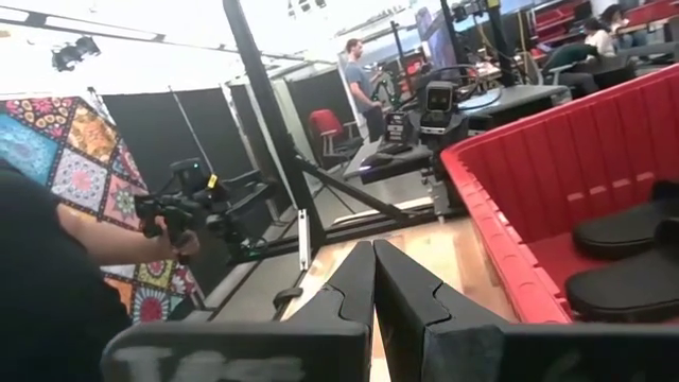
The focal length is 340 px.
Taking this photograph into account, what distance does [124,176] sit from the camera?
2364 mm

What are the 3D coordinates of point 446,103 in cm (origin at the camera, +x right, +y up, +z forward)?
(18.7, 16.0, 61.2)

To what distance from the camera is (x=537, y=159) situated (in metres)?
0.56

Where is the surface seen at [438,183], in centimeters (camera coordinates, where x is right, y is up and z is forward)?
(23.6, 2.4, 83.3)

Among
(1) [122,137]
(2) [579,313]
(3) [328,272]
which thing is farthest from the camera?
(1) [122,137]

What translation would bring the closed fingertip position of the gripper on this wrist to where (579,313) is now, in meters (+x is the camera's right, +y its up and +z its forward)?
(0.273, -0.124, 0.296)

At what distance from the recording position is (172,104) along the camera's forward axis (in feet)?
9.98

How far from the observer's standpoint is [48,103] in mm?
2033

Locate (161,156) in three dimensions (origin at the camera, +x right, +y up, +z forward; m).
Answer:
(-1.434, 0.294, 2.745)

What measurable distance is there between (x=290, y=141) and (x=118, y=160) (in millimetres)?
2097

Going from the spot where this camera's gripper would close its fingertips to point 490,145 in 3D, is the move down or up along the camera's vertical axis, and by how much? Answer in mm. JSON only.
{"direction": "up", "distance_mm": 95}

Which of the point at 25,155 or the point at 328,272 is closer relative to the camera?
the point at 328,272

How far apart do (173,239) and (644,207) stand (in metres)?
0.94

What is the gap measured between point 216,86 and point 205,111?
1.634 ft

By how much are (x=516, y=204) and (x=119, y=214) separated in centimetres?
241.5

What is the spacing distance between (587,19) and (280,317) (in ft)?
16.06

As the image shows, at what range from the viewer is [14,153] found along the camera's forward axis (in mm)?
1778

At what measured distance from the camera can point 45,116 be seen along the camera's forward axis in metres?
1.99

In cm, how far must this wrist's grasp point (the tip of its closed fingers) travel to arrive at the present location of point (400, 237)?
69.2

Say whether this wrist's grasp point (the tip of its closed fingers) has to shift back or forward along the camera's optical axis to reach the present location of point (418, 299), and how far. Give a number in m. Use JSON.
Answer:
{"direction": "back", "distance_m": 0.042}

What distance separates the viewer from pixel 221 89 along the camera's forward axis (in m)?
3.82

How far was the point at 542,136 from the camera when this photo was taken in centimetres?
54.4

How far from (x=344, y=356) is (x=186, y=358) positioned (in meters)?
0.02

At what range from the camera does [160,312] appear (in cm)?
237.6

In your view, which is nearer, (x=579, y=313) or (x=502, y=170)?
(x=579, y=313)

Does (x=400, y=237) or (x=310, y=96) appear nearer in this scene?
(x=400, y=237)

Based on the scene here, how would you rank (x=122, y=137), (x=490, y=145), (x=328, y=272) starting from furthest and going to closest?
(x=122, y=137) → (x=328, y=272) → (x=490, y=145)
